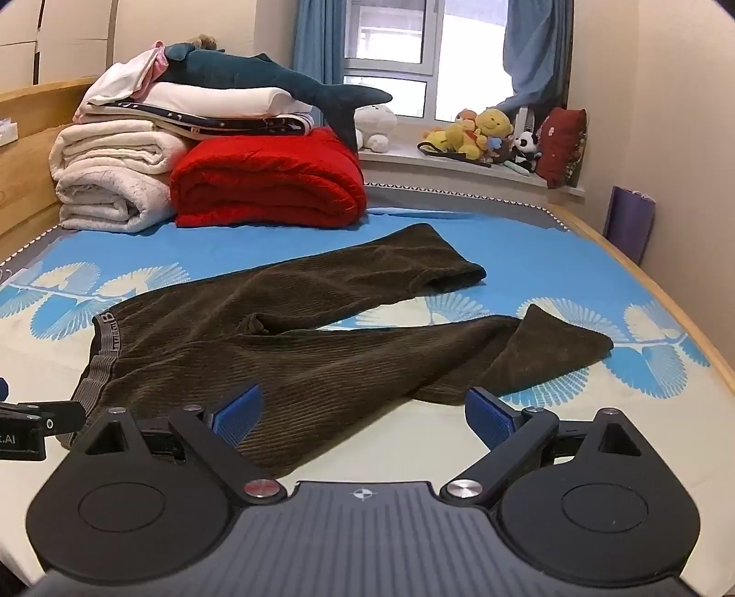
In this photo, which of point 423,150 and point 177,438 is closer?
point 177,438

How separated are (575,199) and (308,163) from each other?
1.20 metres

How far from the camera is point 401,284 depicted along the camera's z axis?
685 millimetres

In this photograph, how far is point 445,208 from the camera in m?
1.18

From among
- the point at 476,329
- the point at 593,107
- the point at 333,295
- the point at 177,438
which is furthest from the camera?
the point at 593,107

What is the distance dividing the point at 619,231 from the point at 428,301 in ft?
3.34

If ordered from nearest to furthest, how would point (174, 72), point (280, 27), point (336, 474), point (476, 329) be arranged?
1. point (336, 474)
2. point (476, 329)
3. point (174, 72)
4. point (280, 27)

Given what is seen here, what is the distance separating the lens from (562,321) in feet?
1.93

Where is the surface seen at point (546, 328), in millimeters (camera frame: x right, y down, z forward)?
(336, 37, 570)

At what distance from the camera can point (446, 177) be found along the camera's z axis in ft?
4.41

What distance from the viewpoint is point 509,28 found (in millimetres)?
1377

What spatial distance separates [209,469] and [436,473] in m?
0.35

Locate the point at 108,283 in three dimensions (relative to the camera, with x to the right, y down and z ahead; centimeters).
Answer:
(-60.2, -5.8, 65.8)

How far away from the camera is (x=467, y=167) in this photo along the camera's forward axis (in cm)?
131.8

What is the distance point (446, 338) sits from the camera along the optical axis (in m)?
0.53

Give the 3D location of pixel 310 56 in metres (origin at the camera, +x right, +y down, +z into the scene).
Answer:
(-0.289, -1.405, 1.548)

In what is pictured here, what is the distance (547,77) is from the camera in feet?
4.50

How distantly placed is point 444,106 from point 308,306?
1957mm

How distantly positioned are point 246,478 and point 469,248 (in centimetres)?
92.8

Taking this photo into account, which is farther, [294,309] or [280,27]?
[280,27]

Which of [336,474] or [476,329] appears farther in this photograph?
[476,329]

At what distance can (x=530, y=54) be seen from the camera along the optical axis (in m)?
1.35

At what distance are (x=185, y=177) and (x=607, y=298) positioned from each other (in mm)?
1181
